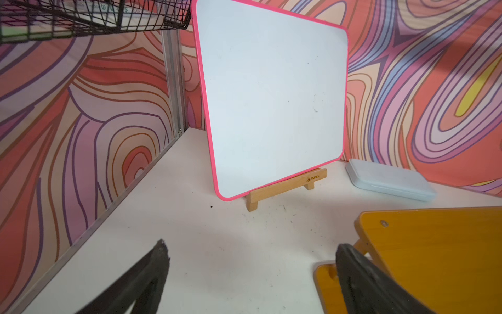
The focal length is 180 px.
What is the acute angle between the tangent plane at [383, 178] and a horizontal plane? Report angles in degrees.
1°
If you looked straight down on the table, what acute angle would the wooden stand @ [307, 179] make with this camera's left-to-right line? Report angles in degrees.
24°
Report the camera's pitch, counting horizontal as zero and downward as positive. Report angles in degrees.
38°
